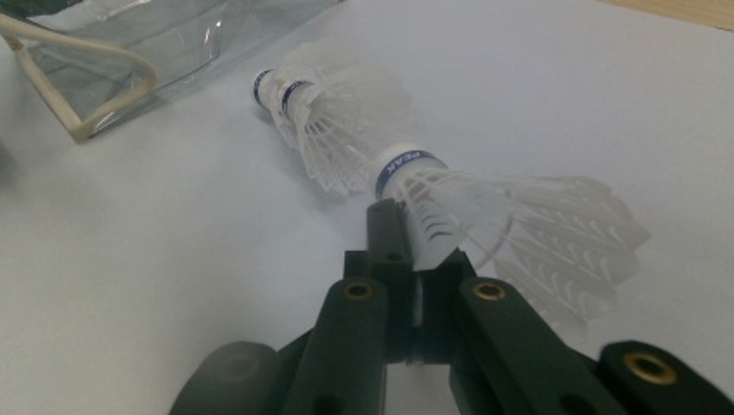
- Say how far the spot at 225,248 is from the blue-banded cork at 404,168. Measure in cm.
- 10.5 centimetres
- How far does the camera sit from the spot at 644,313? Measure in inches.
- 5.5 inches
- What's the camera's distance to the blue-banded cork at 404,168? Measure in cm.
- 13.2 centimetres
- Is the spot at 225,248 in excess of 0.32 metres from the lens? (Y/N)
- N
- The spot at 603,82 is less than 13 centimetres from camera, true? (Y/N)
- N
